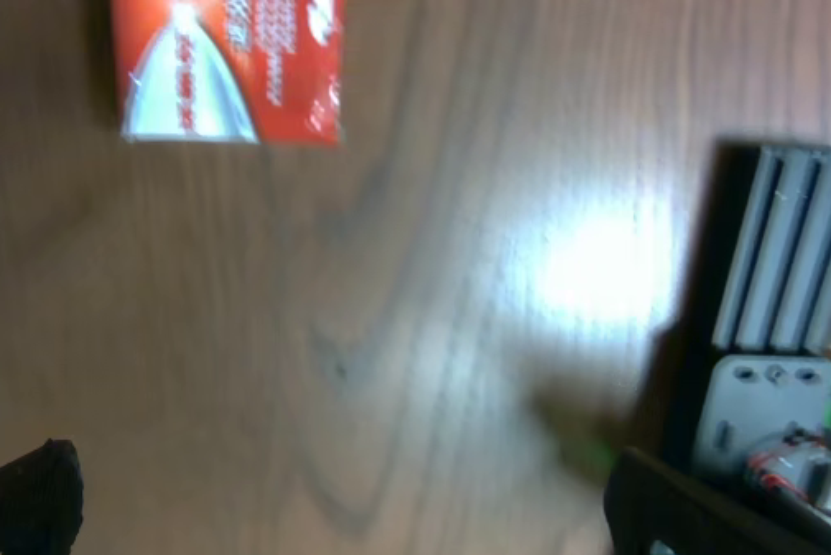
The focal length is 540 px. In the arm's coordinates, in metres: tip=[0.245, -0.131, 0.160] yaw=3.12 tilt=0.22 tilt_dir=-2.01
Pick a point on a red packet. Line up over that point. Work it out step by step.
Red packet: at (227, 63)
Spot straight below the gripper: (312, 285)
Gap right in the image ≈ -0.032 m
Gap up in the image ≈ 0.095 m
Image right, in the arm's axes = (cos(yaw), sin(yaw)) = (cos(3.12), sin(3.12)) = (-1.000, 0.022)
Image up, in the arm's axes = (-sin(yaw), cos(yaw)) = (-0.022, -1.000)
Move = gap right × image right + gap up × image up = -0.032 × (-1.000, 0.022) + 0.095 × (-0.022, -1.000) = (0.030, -0.096) m
New position = tip + move = (0.245, -0.131) + (0.030, -0.096) = (0.275, -0.227) m
Distance to move = √(0.030² + (-0.096)²) = 0.101 m
Already lined up (within 0.02 m)? 0.101 ≥ 0.02, so no
